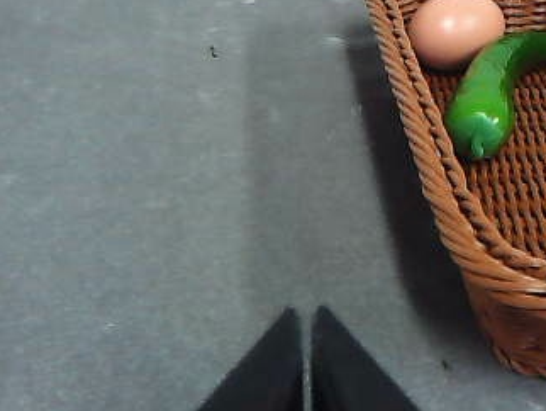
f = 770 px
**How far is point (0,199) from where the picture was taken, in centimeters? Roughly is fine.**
about 36 centimeters

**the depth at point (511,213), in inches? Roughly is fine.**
about 13 inches

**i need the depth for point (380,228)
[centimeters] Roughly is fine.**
about 34 centimeters

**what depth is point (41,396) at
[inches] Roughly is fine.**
about 11 inches

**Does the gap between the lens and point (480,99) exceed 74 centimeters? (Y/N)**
N

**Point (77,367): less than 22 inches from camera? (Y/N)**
Y

